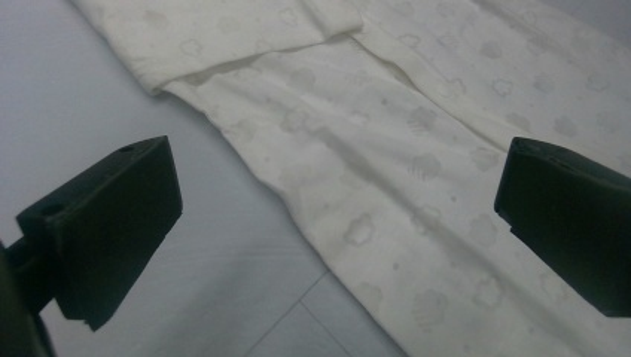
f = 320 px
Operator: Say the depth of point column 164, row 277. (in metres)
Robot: The depth is 0.145 metres.
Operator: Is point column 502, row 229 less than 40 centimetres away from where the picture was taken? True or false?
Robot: true
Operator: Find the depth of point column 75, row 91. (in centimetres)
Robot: Its depth is about 17.9 centimetres.
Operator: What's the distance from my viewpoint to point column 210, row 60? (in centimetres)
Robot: Around 19.0 centimetres.
